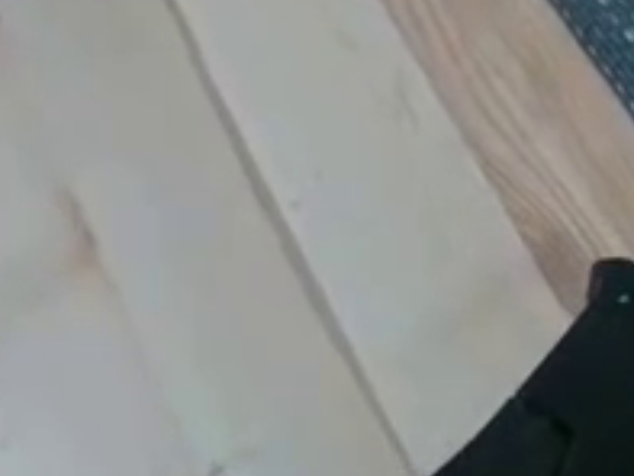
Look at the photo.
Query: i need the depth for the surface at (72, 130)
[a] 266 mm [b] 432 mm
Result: [a]
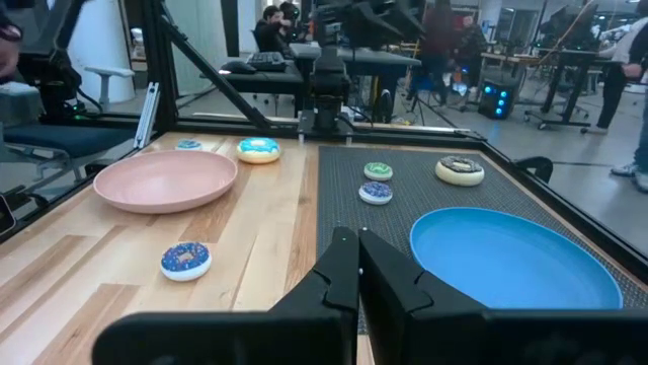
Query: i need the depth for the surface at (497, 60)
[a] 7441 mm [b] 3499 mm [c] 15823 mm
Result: [b]
